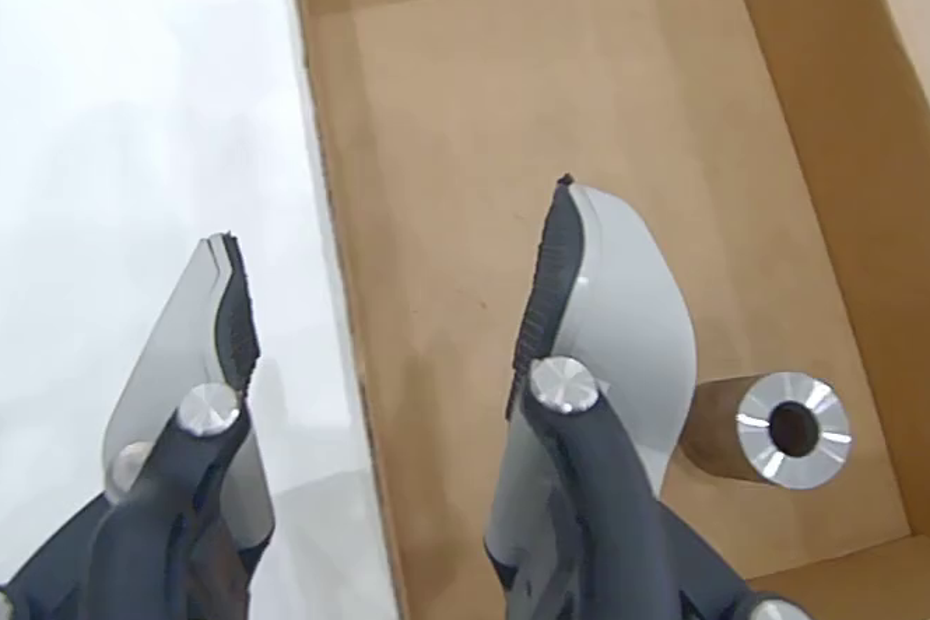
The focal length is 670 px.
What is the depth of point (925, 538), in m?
0.245
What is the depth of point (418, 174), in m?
0.285
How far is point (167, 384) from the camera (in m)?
0.096
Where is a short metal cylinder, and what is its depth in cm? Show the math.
Pixel: (764, 427)
Edge pixels: (759, 480), (779, 372)
Apparent span = √((779 − 759)² + (480 − 372)²) = 110 px
Real span ≈ 3.6 cm
Distance = focal length × real span ÷ apparent span = 670 × 3.6 ÷ 110 = 21.9 cm
